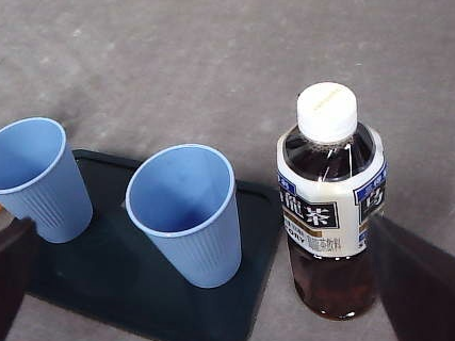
To crop the bottle at x=331, y=159 out of this picture while leaving the blue cup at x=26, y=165 in, which edge, right or left, should the crop come from?
right
If a torch held at the camera lights two identical objects, which ends up lit more strongly, the blue cup or the bottle at x=331, y=159?
the bottle
To stop the blue cup from being pushed sideways into the bottle at x=331, y=159, which side of the blue cup should a stopper go on, left or right, as the camera sees it?
right
Pulled directly away from the camera, would the blue cup lead the way ahead of the bottle at x=331, y=159?
yes
